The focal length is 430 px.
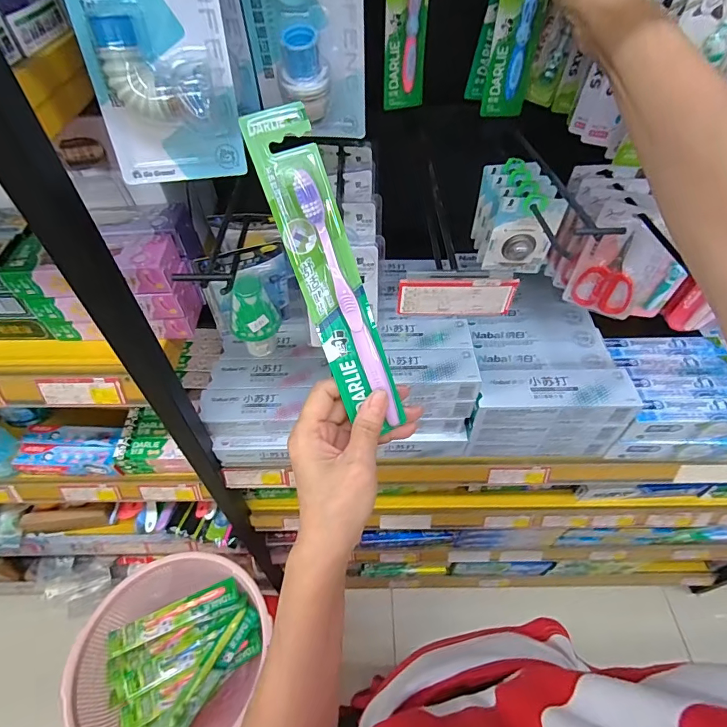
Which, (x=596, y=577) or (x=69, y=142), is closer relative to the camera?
(x=69, y=142)

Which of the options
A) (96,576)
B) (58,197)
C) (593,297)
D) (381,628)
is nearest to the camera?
(58,197)

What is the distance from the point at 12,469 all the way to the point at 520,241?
0.810 metres

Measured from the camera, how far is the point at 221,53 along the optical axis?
32.8 centimetres

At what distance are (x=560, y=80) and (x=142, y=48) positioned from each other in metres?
0.414

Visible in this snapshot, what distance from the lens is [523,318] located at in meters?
0.678

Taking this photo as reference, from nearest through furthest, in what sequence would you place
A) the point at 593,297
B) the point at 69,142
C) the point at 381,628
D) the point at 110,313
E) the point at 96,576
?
the point at 110,313 < the point at 69,142 < the point at 593,297 < the point at 96,576 < the point at 381,628

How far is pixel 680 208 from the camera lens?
0.277m

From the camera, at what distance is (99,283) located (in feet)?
1.208

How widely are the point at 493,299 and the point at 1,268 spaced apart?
1.562 feet

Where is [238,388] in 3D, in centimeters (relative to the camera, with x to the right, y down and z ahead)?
(-18.2, 3.7, 63.2)

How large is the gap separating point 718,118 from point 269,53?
347 millimetres

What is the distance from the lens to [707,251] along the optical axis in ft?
0.864

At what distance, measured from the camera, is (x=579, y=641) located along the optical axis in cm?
133.4

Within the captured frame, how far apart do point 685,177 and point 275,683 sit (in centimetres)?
41.3

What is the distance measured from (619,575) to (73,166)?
4.623 ft

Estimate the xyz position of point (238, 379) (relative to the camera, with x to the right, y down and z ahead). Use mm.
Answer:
(-184, 24, 641)

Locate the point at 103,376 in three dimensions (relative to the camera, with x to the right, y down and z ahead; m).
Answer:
(-0.288, 0.015, 0.481)

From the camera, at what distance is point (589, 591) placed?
1.370 meters

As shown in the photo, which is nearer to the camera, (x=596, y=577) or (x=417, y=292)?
(x=417, y=292)

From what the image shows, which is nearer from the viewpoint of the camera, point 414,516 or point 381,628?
point 414,516

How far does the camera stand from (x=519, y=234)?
480 mm

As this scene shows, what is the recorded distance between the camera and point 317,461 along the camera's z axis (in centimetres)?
29.1
